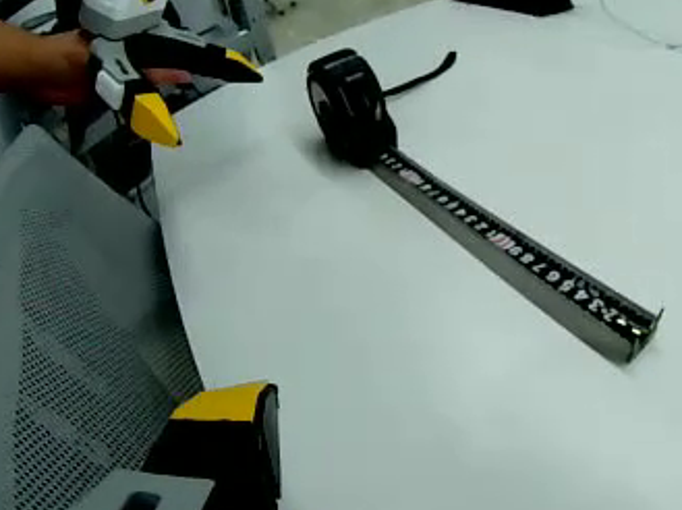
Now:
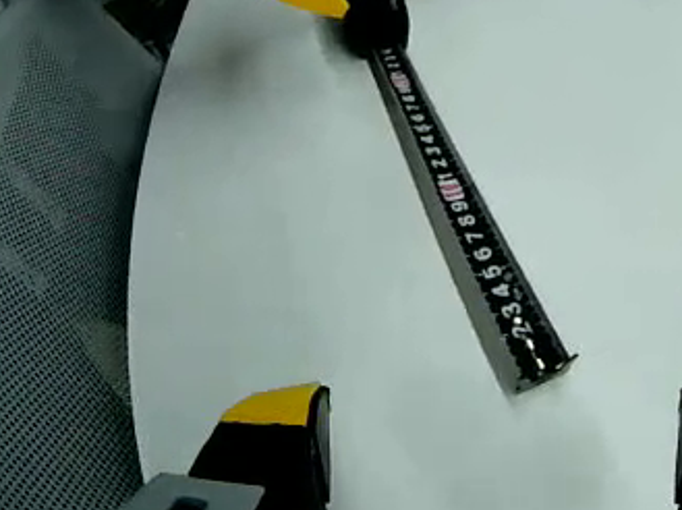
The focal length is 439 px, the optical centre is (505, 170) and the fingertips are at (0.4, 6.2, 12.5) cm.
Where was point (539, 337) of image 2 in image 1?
[626, 314]
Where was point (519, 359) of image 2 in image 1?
[623, 335]
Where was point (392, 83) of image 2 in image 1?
[405, 180]
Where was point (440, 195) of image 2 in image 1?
[497, 248]
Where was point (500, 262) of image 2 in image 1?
[569, 276]
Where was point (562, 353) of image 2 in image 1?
[649, 316]
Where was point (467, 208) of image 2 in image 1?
[522, 250]
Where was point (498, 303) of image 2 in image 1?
[585, 304]
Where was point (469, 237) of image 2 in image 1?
[536, 268]
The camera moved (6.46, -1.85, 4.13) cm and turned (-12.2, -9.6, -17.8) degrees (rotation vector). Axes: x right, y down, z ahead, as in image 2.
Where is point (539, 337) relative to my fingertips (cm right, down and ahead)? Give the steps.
Same point in image 1: (626, 314)
Lens distortion: small
With the camera's turn undone = (626, 314) rotated by (12.2, 9.6, 17.8) degrees = (663, 263)
Disparity in x = 663 - 539 = 124 px
Pixels from centre = 663 - 505 = 158 px
Depth = (focal length * move right - pixels from centre * move ahead) / disparity = (439 * 6.46 - 158 * 4.13) / 124 = (2835.94 - 652.54) / 124 = 2183.4 / 124 = 17.6 cm
Right of the camera: about 1.4 cm
Down from the camera: about 7.1 cm
Offset = (right, down, depth) - fingertips = (1.4, 7.1, 17.6) - (0.4, 6.2, 12.5) = (1.0, 0.9, 5.1) cm
Between the fingers? no
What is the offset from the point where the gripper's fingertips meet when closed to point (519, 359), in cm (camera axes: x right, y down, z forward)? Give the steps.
Same point in image 1: (623, 335)
Lens distortion: large, but it mostly cancels out here
With the camera's turn undone = (623, 335) rotated by (12.2, 9.6, 17.8) degrees = (652, 280)
Disparity in x = 652 - 519 = 133 px
Pixels from centre = 652 - 505 = 147 px
Depth = (focal length * move right - pixels from centre * move ahead) / disparity = (439 * 6.46 - 147 * 4.13) / 133 = (2835.94 - 607.11) / 133 = 2228.83 / 133 = 16.8 cm
Right of the camera: about 0.6 cm
Down from the camera: about 7.7 cm
Offset = (right, down, depth) - fingertips = (0.6, 7.7, 16.8) - (0.4, 6.2, 12.5) = (0.2, 1.5, 4.3) cm
Between the fingers? no
